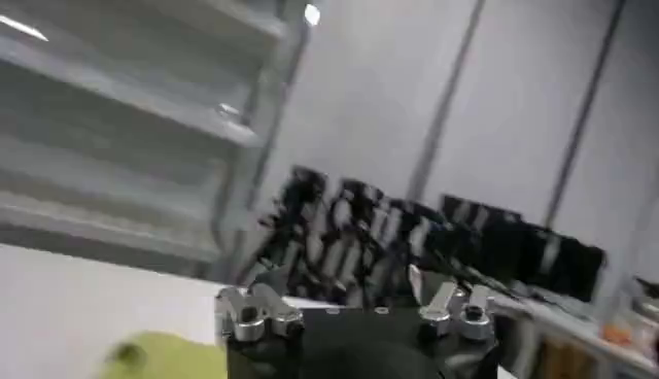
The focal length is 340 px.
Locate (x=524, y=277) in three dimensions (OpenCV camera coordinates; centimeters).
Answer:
(105.8, 45.6, 184.2)

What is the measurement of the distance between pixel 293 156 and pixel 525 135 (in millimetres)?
1707

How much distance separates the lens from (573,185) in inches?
101.22

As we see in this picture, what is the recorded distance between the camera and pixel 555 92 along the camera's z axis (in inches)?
96.09

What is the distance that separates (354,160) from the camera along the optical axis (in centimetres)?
185.7

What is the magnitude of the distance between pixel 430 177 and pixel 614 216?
193.3 cm

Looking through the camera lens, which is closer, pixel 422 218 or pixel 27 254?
pixel 27 254

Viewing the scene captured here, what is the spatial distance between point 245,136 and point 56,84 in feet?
2.21

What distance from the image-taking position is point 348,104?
5.899 ft

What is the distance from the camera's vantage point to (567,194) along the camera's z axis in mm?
2556

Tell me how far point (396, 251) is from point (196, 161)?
3.026 ft

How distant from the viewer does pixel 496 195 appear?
7.640 feet

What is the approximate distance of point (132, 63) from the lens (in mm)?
1222

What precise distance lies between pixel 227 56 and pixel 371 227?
0.98 m

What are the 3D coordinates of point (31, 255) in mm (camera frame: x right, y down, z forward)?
(-414, 86, 467)

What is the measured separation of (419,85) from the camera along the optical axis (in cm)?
197.7

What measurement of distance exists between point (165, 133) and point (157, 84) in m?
0.19

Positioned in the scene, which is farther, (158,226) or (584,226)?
(584,226)

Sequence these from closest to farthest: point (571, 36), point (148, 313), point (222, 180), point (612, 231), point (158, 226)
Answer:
point (148, 313)
point (158, 226)
point (222, 180)
point (571, 36)
point (612, 231)

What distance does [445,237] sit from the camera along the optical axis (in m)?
1.63

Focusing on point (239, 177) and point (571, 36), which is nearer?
point (239, 177)

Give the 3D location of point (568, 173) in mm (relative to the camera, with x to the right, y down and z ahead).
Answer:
(1798, -153, 2543)

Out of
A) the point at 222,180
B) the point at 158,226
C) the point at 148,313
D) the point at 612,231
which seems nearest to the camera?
the point at 148,313
